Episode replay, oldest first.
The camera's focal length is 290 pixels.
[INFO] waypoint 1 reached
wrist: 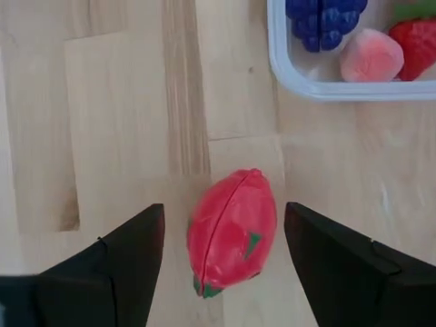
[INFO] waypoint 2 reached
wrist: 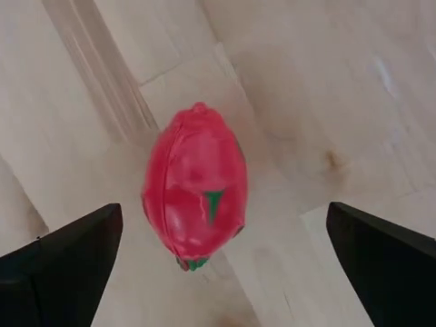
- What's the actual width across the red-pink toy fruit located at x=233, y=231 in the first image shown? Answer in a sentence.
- From the image, the width of the red-pink toy fruit located at x=233, y=231 in the first image shown is estimated at 1.9 in.
